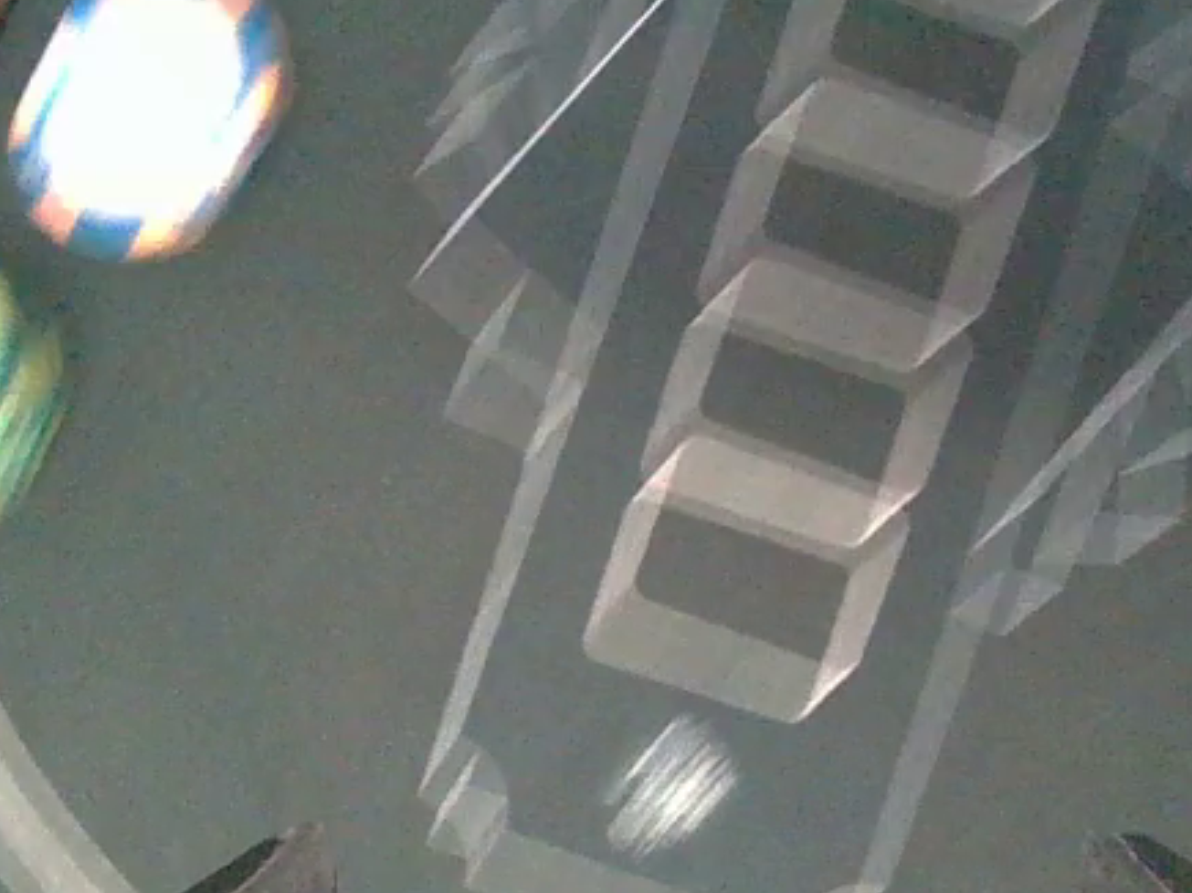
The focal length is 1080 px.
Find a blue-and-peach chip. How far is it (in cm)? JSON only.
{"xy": [160, 83], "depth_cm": 18.6}
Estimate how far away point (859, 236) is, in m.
0.20
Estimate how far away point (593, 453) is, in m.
0.20
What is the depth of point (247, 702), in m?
0.20
